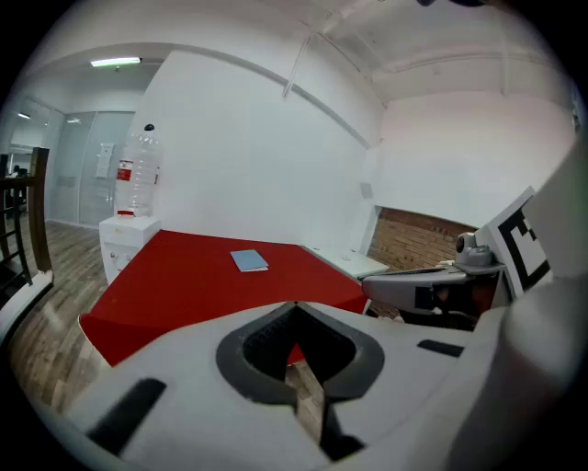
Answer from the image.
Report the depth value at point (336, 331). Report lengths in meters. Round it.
0.06
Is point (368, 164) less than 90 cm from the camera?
no
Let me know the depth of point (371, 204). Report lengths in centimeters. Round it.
167
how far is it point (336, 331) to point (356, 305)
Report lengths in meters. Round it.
0.76
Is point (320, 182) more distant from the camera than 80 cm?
yes
